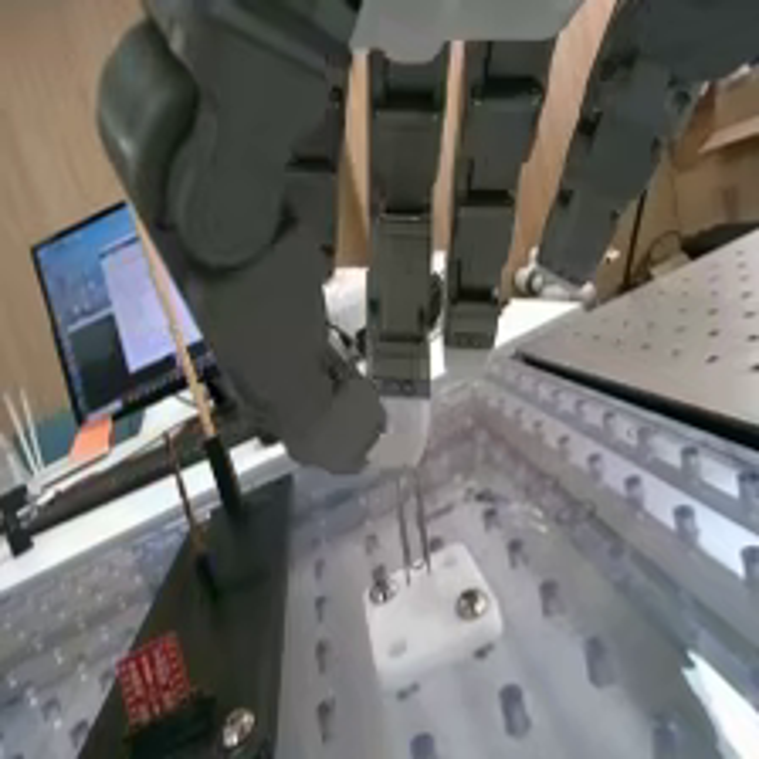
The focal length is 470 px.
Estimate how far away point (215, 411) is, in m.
1.033
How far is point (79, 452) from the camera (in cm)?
94.5
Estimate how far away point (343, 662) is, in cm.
15.4
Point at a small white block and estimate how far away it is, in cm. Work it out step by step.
Pixel: (425, 618)
Edges: (371, 645), (487, 587)
Size in the image = √((487 - 371)² + (645 - 587)²) = 130 px
Actual size ≈ 3.9 cm
Distance from the camera = focal length · actual size / size in the image = 470 · 3.9 / 130 = 14.1 cm
